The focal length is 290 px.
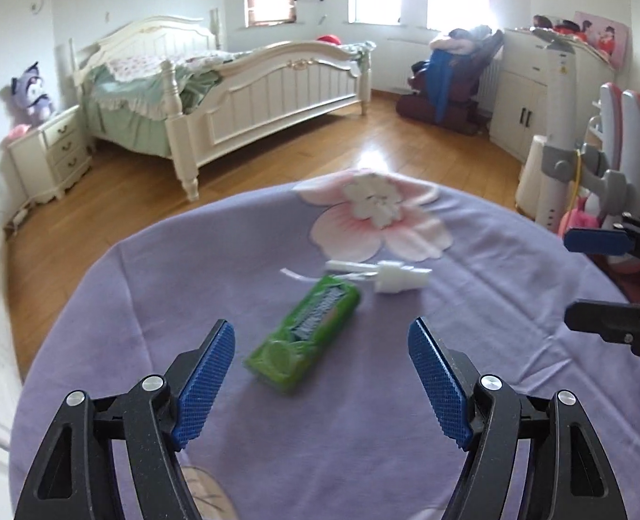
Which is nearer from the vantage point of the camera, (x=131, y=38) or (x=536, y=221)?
(x=536, y=221)

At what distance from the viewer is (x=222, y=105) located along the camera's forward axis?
124.1 centimetres

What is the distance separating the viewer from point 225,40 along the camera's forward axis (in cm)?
276.6

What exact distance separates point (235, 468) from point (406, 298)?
0.16 meters

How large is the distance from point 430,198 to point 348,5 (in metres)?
3.74

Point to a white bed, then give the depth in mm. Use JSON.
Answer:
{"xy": [241, 95], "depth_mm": 1301}

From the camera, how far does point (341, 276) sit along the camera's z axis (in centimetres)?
21.0

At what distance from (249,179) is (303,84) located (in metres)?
0.78

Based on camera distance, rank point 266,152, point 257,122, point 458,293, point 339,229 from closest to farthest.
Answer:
point 458,293
point 339,229
point 257,122
point 266,152

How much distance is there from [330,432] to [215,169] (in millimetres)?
1696

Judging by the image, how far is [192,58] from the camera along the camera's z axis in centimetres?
221.7

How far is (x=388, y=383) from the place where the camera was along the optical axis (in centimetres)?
15.7

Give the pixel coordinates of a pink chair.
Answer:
(635, 160)

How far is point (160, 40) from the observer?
6.897 feet

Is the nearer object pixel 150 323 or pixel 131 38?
pixel 150 323

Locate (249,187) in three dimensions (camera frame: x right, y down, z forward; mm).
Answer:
(-359, -370, 1421)

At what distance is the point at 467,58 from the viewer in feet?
5.71

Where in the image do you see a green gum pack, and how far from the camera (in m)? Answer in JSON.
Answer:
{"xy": [304, 332], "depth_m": 0.162}

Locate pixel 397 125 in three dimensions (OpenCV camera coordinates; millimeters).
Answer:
(668, -1146, 2231)

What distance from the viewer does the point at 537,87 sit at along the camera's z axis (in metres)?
1.38
